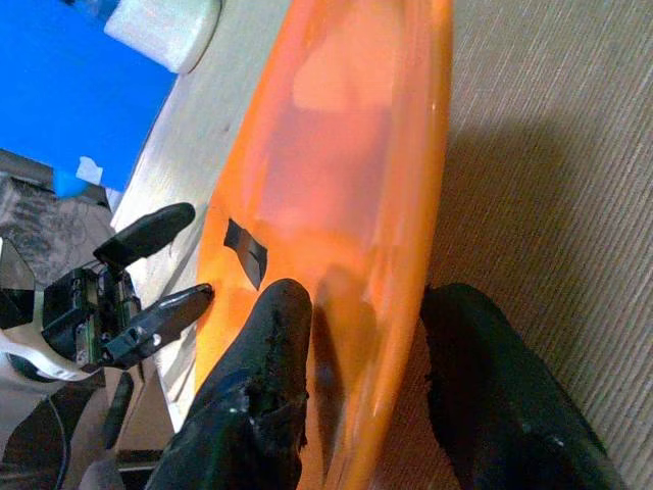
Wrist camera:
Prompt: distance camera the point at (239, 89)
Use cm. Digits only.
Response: 34.9

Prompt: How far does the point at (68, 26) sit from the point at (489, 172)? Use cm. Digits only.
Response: 57.0

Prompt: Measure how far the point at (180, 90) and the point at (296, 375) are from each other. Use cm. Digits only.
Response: 54.4

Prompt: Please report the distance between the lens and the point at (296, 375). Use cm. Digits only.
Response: 6.8

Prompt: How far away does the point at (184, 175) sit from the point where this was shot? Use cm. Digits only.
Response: 42.0

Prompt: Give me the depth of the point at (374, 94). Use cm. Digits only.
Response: 12.4

